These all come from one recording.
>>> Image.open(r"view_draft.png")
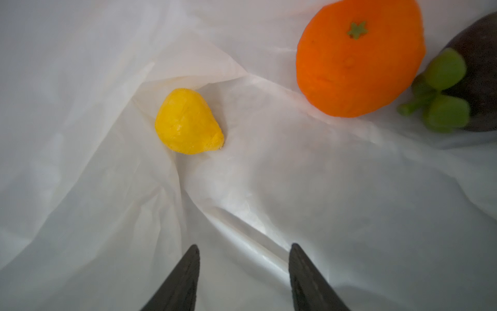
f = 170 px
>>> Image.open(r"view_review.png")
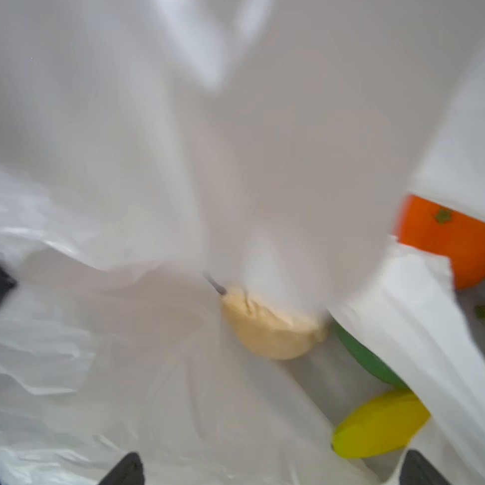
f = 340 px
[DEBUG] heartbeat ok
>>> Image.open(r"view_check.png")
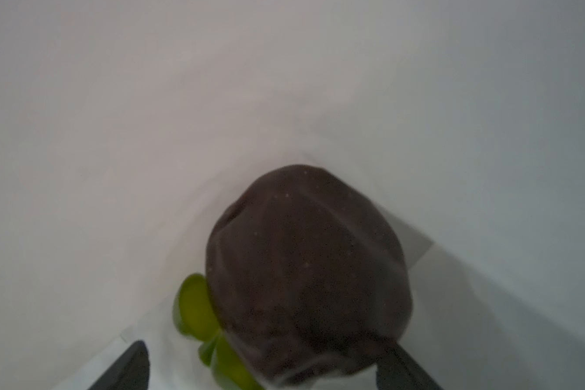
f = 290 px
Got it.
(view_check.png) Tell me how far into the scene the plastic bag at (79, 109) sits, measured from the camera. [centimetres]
18 cm
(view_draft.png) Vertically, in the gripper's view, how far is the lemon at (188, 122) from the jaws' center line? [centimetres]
Up by 5 cm
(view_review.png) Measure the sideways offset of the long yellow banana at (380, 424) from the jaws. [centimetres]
Right by 7 cm
